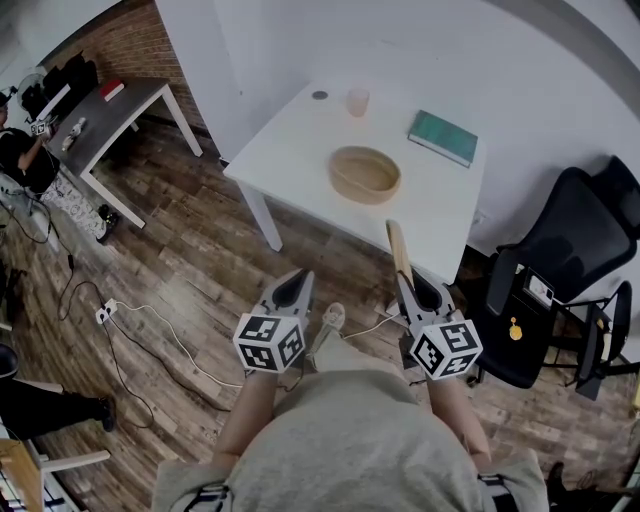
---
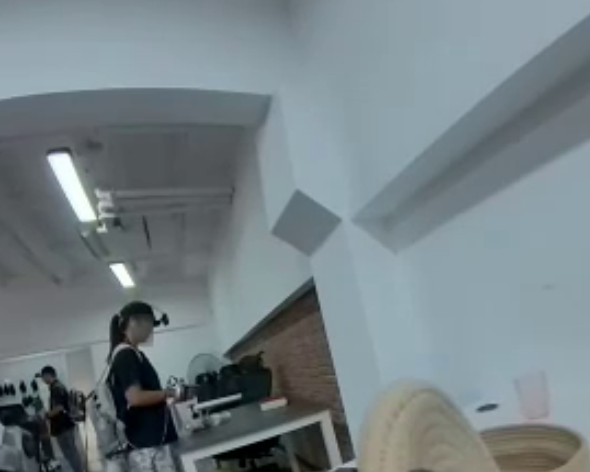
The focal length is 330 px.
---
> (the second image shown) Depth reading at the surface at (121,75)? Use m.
1.29m.
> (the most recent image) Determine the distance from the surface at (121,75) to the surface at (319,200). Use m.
0.95m.
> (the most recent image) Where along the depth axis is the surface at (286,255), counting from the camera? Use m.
2.12m.
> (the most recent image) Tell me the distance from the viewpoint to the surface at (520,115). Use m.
0.69m.
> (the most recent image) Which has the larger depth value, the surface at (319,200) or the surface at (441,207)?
The surface at (319,200).
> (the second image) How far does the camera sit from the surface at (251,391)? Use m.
2.75m.
